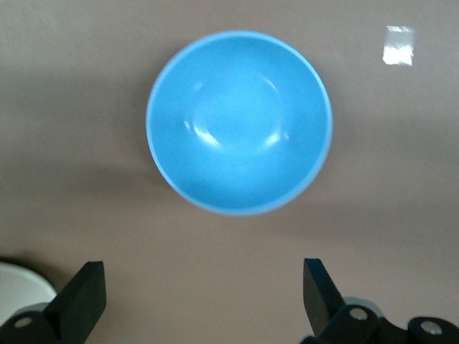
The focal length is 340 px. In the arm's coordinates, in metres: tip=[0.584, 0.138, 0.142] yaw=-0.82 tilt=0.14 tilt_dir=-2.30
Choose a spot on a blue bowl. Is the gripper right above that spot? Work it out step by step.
Blue bowl: pixel (238, 122)
Where the gripper would land: (212, 184)
Offset right in the picture ≈ 0.023 m
Offset up in the picture ≈ 0.047 m
Picture right, in the arm's axes = (cos(yaw), sin(yaw)) = (cos(-0.82), sin(-0.82)) = (0.682, -0.731)
Picture up, in the arm's axes = (-sin(yaw), cos(yaw)) = (0.731, 0.682)
Move = offset right × picture right + offset up × picture up = 0.023 × (0.682, -0.731) + 0.047 × (0.731, 0.682) = (0.050, 0.015) m
New position = tip + move = (0.584, 0.138) + (0.050, 0.015) = (0.634, 0.153) m
Distance to move = √(0.050² + 0.015²) = 0.052 m
Lined up (within 0.02 m)? 0.052 ≥ 0.02, so no
